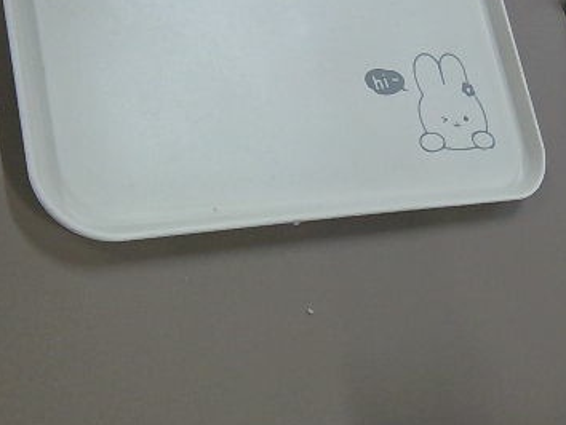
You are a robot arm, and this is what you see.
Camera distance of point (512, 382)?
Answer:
It's roughly 41.0 cm from the lens.
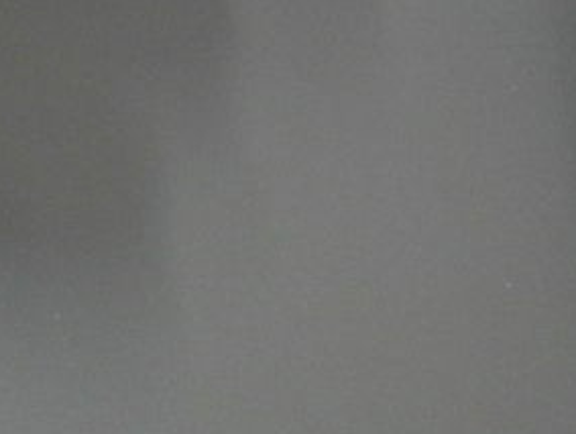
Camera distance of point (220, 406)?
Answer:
It's roughly 32.3 cm from the lens.
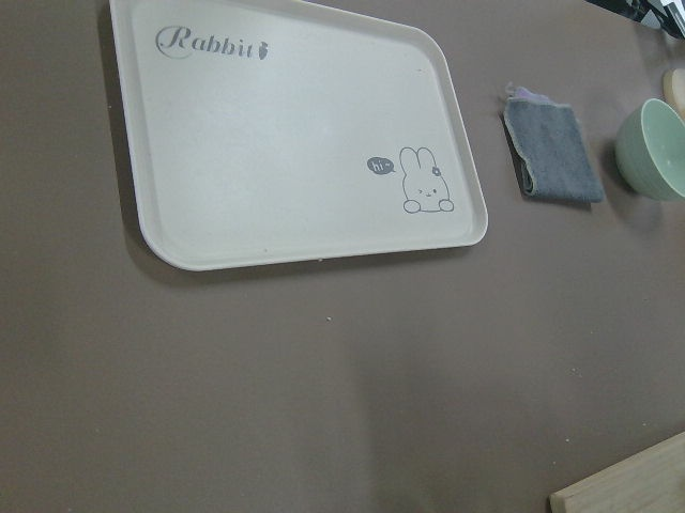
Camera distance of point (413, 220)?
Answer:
It's roughly 42.7 cm from the lens.
